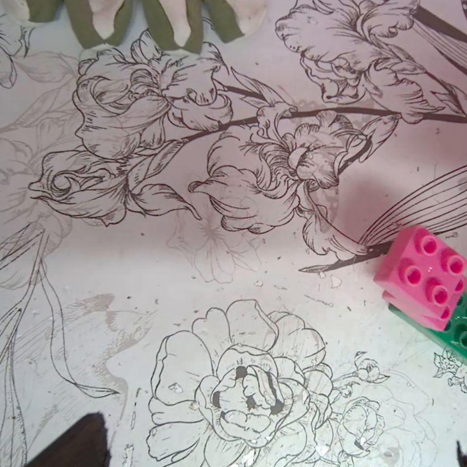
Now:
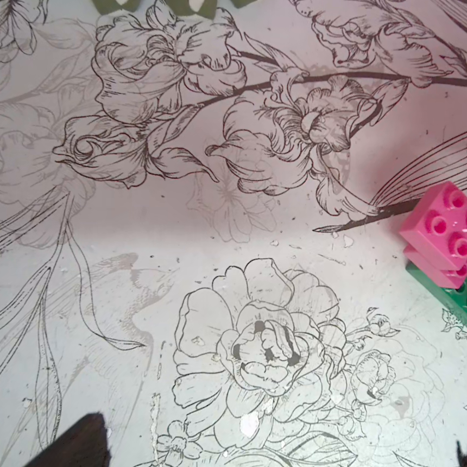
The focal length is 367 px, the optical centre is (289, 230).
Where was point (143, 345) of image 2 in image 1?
[117, 392]
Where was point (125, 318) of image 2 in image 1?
[98, 363]
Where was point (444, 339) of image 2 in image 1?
[436, 385]
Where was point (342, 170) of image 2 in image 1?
[330, 207]
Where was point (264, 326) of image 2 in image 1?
[246, 371]
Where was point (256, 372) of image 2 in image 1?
[236, 421]
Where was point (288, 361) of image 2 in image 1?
[271, 410]
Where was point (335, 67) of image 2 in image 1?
[324, 102]
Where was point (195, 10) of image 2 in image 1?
[180, 44]
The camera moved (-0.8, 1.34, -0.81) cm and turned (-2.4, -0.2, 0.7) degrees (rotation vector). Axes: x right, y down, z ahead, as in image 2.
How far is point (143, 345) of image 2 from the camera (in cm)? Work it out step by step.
Match in image 1: (117, 392)
Lens distortion: small, but non-square pixels can throw off triangulation
Estimated depth ≈ 21.0 cm
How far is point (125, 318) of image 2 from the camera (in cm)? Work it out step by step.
Match in image 1: (98, 363)
Lens distortion: small, but non-square pixels can throw off triangulation
Estimated depth ≈ 20.9 cm
